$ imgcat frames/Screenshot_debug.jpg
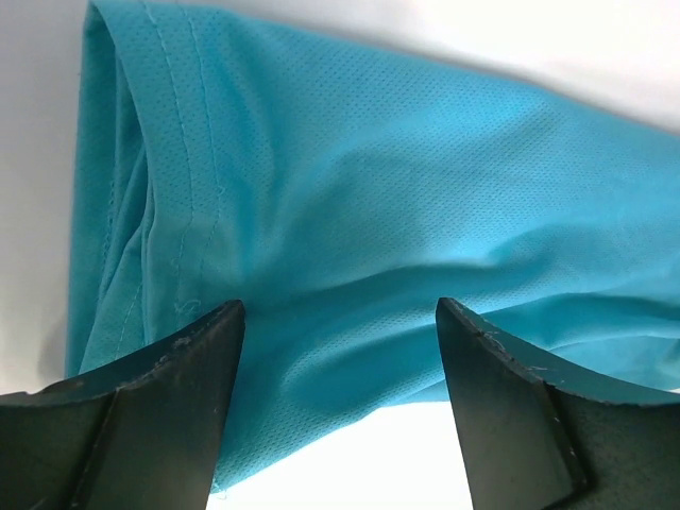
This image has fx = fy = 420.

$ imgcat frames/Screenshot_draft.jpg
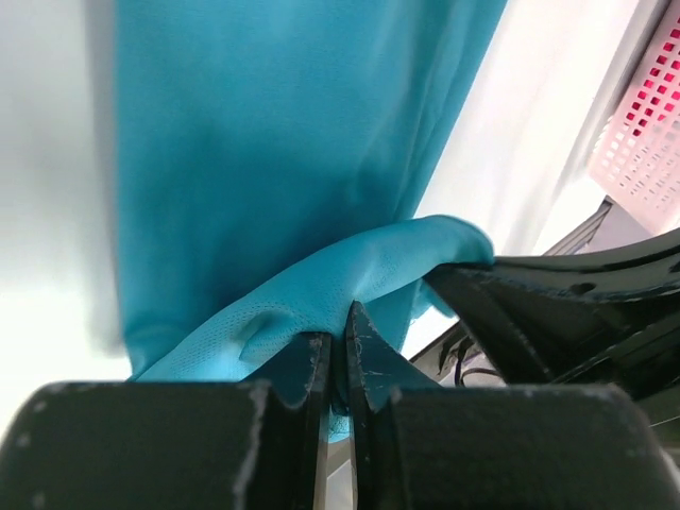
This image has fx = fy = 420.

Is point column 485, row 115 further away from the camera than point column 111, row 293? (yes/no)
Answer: yes
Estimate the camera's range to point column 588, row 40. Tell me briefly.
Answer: Depth: 30.0 centimeters.
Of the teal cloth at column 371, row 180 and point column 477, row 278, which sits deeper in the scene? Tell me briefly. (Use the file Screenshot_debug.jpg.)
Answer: Point column 477, row 278 is deeper.
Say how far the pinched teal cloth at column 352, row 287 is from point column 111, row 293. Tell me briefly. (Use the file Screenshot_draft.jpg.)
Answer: The distance is about 9.4 centimeters.
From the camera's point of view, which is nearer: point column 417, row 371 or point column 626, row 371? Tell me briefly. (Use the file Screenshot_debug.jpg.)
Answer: Point column 417, row 371 is in front.
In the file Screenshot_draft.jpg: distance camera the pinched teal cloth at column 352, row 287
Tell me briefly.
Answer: That's 13.9 centimeters.
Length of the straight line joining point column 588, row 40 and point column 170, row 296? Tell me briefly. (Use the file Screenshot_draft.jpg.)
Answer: It comes to 33.2 centimeters.
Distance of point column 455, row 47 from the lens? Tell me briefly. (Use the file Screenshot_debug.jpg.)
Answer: Point column 455, row 47 sits about 14.3 centimeters away.
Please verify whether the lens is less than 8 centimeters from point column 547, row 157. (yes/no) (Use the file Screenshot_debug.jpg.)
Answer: no
